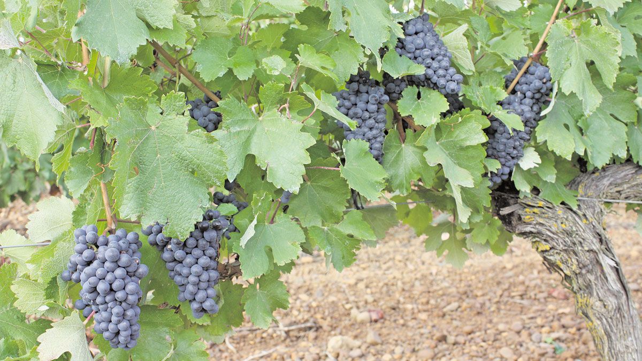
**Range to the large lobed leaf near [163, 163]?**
72.2 cm

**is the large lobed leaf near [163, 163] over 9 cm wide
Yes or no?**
yes

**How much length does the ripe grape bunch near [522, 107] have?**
16.4 cm

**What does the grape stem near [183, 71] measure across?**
0.7 cm

